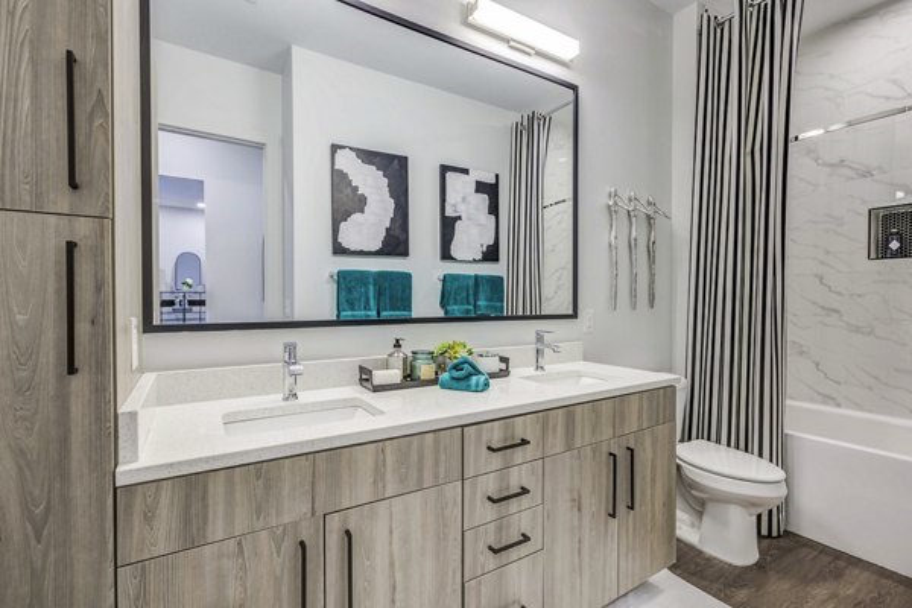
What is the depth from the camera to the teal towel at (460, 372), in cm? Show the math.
Edge pixels: (438, 379), (489, 378)
Real size across the view ≈ 16.9 cm
Size in pixels = sqrt((489 - 438)^2 + (379 - 378)^2) = 51 px
Focal length ≈ 470 px
Depth = focal length * real size / size in pixels = 470 * 16.9 / 51 = 155.7 cm
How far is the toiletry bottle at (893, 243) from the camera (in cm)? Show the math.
Edge pixels: (894, 228), (894, 258)
Real size across the view ≈ 15.3 cm
Size in pixels = 258 - 228 = 30 px
Depth = focal length * real size / size in pixels = 470 * 15.3 / 30 = 239.7 cm
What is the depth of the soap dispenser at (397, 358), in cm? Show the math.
Edge pixels: (402, 337), (402, 379)
Real size across the view ≈ 14.1 cm
Size in pixels = 379 - 337 = 42 px
Depth = focal length * real size / size in pixels = 470 * 14.1 / 42 = 157.8 cm
